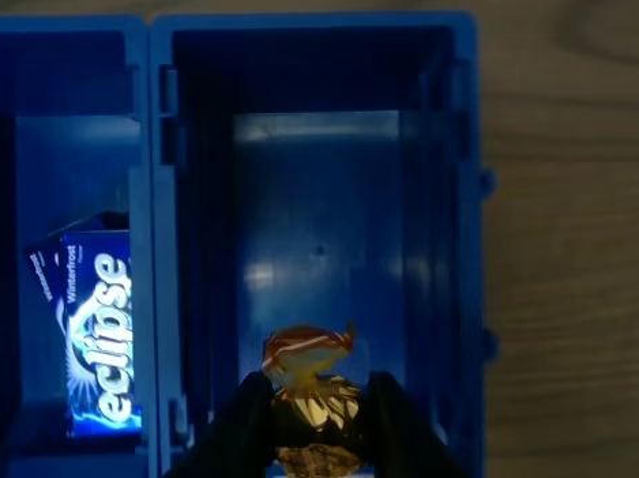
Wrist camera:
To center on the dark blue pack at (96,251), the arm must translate left.
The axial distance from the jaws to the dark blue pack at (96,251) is 7 cm.
